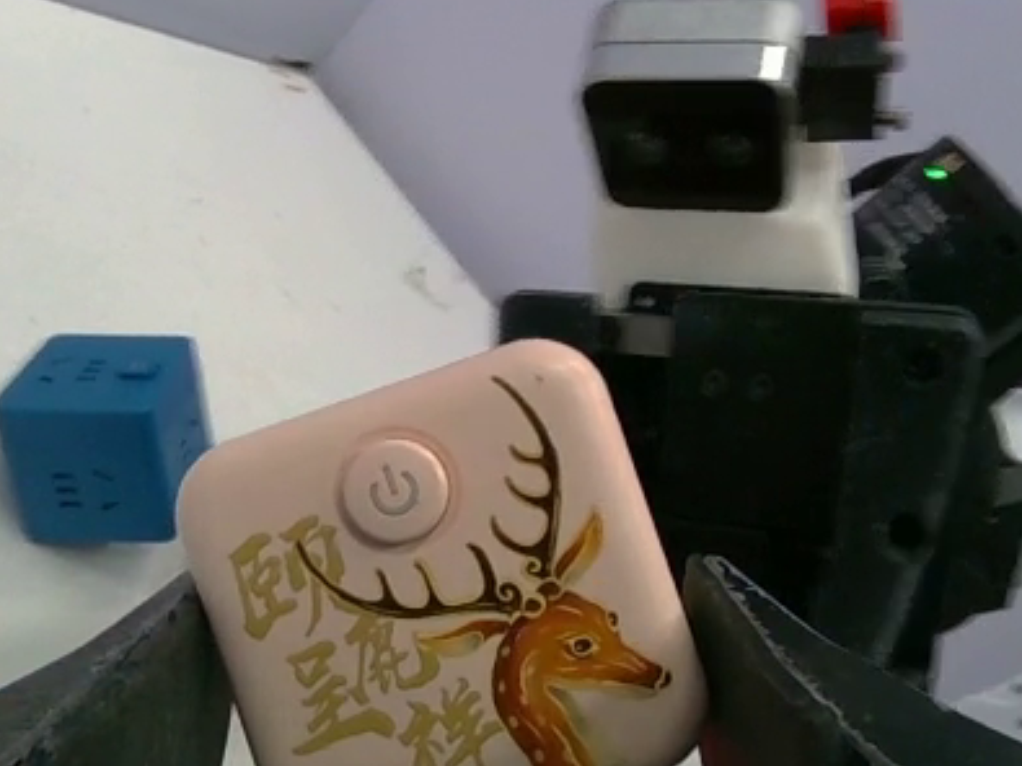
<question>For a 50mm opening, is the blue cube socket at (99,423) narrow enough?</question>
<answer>no</answer>
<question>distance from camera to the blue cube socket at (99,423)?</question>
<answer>0.351m</answer>
